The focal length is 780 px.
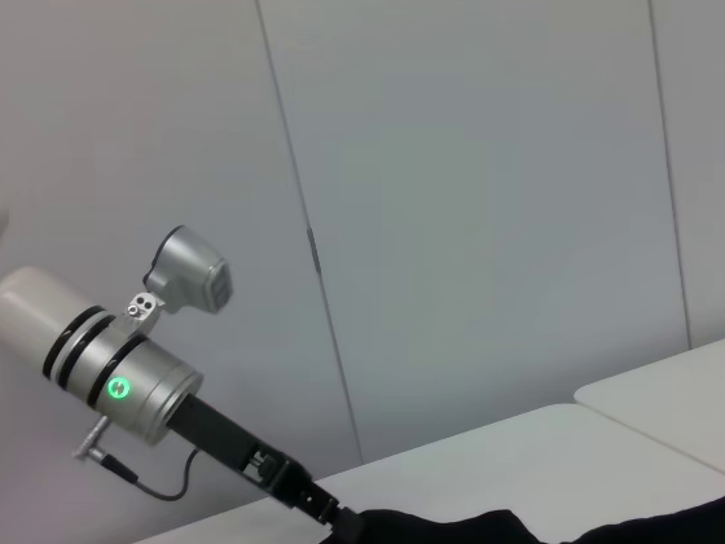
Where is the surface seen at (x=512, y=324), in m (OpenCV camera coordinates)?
(0.157, 0.055, 0.815)

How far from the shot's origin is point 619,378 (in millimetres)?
799

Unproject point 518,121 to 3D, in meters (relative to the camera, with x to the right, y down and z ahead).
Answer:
(0.154, -0.149, 0.776)

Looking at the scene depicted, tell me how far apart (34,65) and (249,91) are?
17.6 cm

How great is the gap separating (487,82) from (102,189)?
370mm

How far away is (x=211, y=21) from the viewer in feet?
2.278

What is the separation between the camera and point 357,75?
0.732 meters

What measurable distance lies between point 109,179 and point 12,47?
12.8 cm

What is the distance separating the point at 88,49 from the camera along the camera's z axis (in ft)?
2.221

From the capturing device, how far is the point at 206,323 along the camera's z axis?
745mm

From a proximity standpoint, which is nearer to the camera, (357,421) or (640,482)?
(640,482)

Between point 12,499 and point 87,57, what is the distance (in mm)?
397

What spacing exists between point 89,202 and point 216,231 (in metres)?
0.110

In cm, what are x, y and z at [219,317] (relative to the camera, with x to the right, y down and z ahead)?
(-13.5, 4.4, 74.7)

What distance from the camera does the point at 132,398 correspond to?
0.461 meters

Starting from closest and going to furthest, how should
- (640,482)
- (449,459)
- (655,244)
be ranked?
(640,482) → (449,459) → (655,244)

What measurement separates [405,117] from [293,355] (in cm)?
25.5

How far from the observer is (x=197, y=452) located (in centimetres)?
76.5

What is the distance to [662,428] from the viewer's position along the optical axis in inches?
26.49

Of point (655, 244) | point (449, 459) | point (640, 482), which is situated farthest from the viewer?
point (655, 244)

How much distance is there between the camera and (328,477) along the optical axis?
79.7 centimetres

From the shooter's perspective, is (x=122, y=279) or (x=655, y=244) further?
(x=655, y=244)
